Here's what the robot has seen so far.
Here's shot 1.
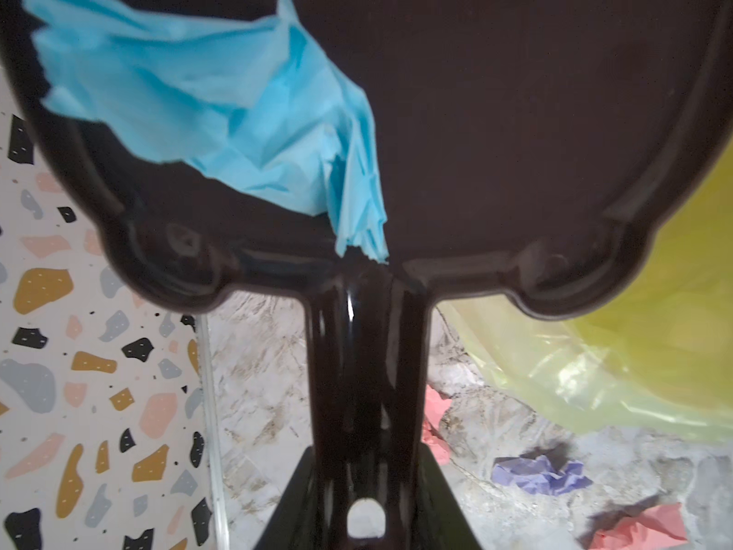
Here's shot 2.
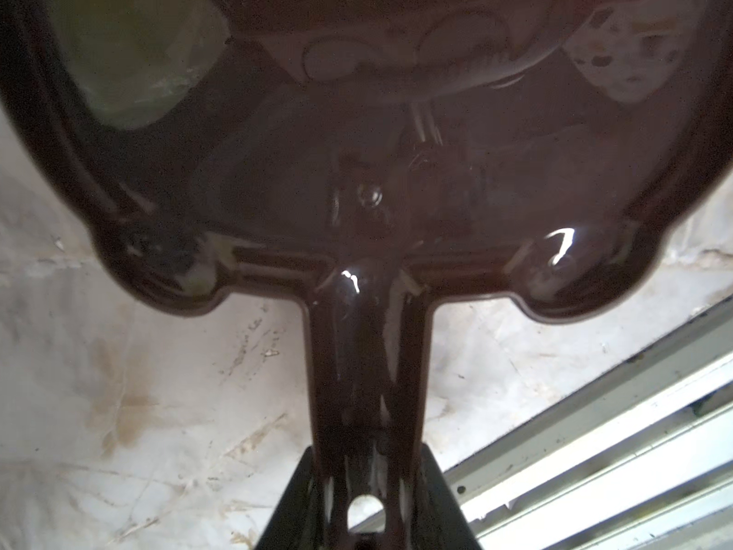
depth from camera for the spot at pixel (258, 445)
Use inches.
~4.9 in
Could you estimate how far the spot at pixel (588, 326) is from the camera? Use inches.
~3.9 in
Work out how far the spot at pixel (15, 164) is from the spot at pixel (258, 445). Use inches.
~4.9 in
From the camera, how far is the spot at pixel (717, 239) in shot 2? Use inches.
~3.5 in
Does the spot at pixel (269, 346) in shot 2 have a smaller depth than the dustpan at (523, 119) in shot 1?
Nope
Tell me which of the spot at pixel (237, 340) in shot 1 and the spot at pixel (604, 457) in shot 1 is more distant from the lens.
The spot at pixel (237, 340) in shot 1
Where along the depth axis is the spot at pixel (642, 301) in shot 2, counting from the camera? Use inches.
~3.8 in
